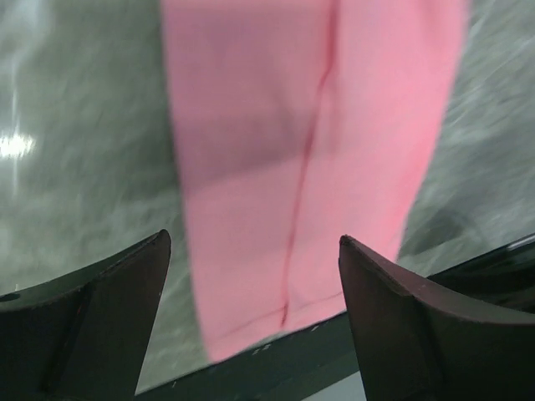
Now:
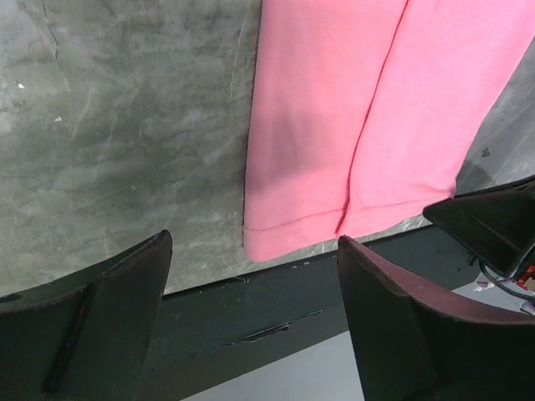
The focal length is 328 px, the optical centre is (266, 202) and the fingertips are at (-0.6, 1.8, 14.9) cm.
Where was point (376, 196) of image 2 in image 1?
[314, 293]
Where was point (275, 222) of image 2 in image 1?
[227, 328]
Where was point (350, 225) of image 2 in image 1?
[293, 320]
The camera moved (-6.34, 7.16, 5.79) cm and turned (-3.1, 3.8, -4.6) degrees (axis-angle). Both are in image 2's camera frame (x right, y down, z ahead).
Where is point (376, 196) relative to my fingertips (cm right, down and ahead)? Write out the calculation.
In image 1: (314, 293)
Lens distortion: small
Without the rotation = (314, 293) rotated by (3.1, -3.8, 4.6) degrees = (285, 276)
Shift in x = 285 - 376 = -91 px
Pixels from centre = 285 - 266 = 19 px
Depth = (focal length * move right - pixels from centre * move ahead) / shift = (328 * (-6.34) - 19 * 5.79) / (-91) = (-2079.52 - 110.01) / (-91) = -2189.53 / (-91) = 24.1 cm
Right of the camera = (x - centre x) * depth / focal length = (376 - 266) * 24.1 / 328 = 8.1 cm
Down from the camera = (y - centre y) * depth / focal length = (196 - 202) * 24.1 / 328 = -0.4 cm
From the fingertips = (right, down, depth) - fingertips = (8.1, -0.4, 24.1) - (-0.6, 1.8, 14.9) = (8.7, -2.2, 9.2) cm
Would the fingertips close on that exact spot? no
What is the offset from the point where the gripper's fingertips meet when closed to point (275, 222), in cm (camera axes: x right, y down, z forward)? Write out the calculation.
In image 1: (227, 328)
Lens distortion: small
Without the rotation = (227, 328) rotated by (3.1, -3.8, 4.6) degrees = (196, 305)
Shift in y = 305 - 222 = 83 px
Pixels from centre = 305 - 202 = 103 px
Depth = (focal length * move down - pixels from centre * move ahead) / shift = (328 * 7.16 - 103 * 5.79) / 83 = (2348.48 - 596.37) / 83 = 1752.11 / 83 = 21.1 cm
Right of the camera = (x - centre x) * depth / focal length = (275 - 266) * 21.1 / 328 = 0.6 cm
Down from the camera = (y - centre y) * depth / focal length = (222 - 202) * 21.1 / 328 = 1.3 cm
From the fingertips = (right, down, depth) - fingertips = (0.6, 1.3, 21.1) - (-0.6, 1.8, 14.9) = (1.2, -0.5, 6.2) cm
Would the fingertips close on that exact spot? no
